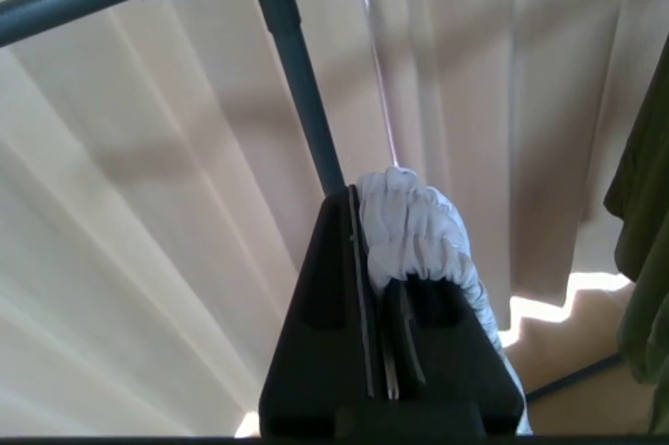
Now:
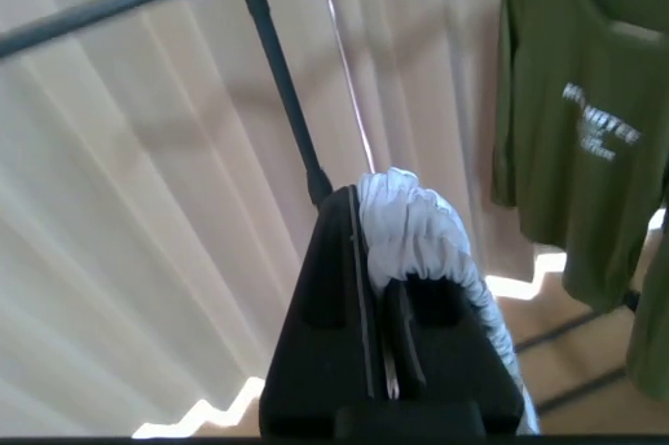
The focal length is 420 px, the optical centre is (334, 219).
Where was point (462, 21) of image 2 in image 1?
[530, 13]
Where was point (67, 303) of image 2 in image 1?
[29, 356]
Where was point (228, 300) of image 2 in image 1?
[224, 341]
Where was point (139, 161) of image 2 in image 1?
[107, 194]
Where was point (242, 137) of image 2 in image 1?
[242, 162]
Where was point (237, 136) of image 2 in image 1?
[235, 161]
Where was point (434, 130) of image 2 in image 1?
[479, 147]
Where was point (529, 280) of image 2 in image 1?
[562, 302]
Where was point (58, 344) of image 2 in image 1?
[22, 398]
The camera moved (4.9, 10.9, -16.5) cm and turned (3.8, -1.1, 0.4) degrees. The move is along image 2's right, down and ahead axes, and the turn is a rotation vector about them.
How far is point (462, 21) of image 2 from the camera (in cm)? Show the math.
Match in image 1: (530, 13)
Lens distortion: small
With the camera's turn undone = (530, 13) rotated by (-3.8, 1.1, -0.4) degrees = (533, 44)
Parallax in x = 533 - 462 = 71 px
Pixels from centre = 533 - 334 = 199 px
Depth = (focal length * move right - pixels from centre * move ahead) / parallax = (420 * 4.9 - 199 * (-16.5)) / 71 = (2058 - (-3283.5)) / 71 = 5341.5 / 71 = 75.2 cm
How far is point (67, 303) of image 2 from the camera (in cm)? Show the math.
Match in image 1: (29, 356)
Lens distortion: small
With the camera's turn undone = (29, 356) rotated by (-3.8, 1.1, -0.4) degrees = (35, 388)
Parallax in y = 388 - 303 = 85 px
Pixels from centre = 388 - 219 = 169 px
Depth = (focal length * move down - pixels from centre * move ahead) / parallax = (420 * 10.9 - 169 * (-16.5)) / 85 = (4578 - (-2788.5)) / 85 = 7366.5 / 85 = 86.7 cm
